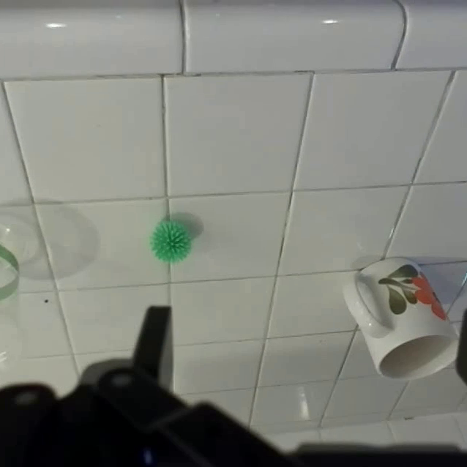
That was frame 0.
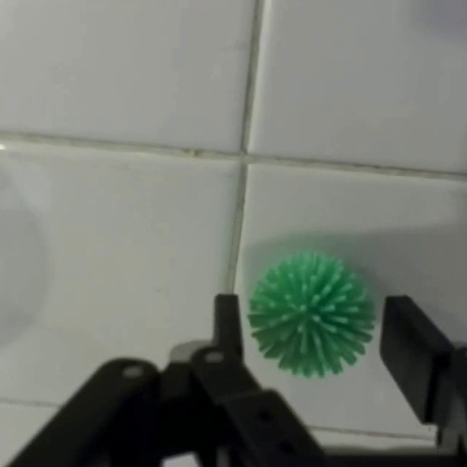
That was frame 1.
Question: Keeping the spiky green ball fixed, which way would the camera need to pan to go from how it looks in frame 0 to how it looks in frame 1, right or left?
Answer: left

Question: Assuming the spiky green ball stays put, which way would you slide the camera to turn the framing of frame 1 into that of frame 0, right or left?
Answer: right

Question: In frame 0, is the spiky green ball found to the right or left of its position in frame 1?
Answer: left

